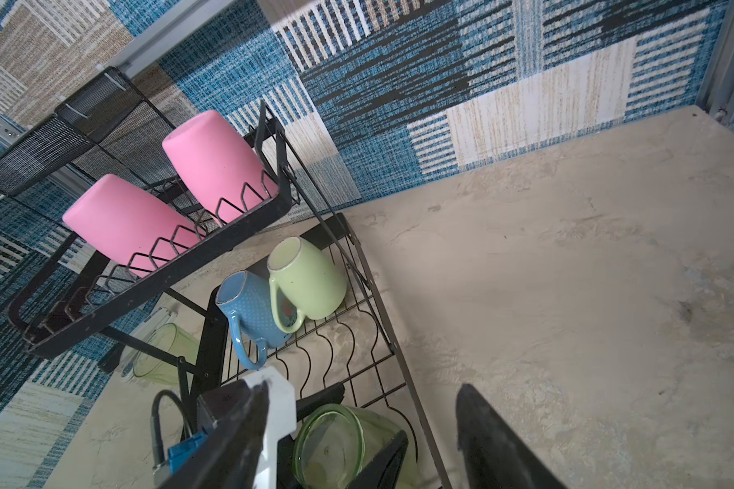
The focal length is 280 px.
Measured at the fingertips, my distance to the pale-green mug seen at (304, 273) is 28.9 cm.
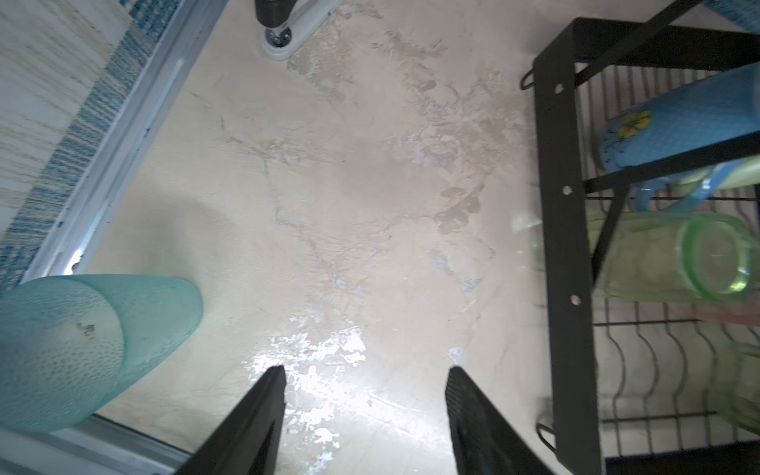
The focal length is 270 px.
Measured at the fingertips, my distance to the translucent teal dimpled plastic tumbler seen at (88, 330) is 15.6 cm.
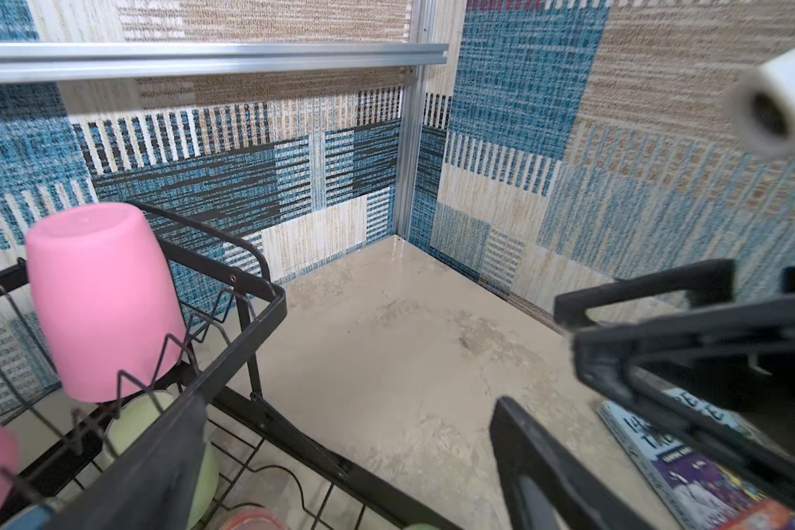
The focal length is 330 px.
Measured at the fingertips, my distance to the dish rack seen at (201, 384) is 9.8 cm.
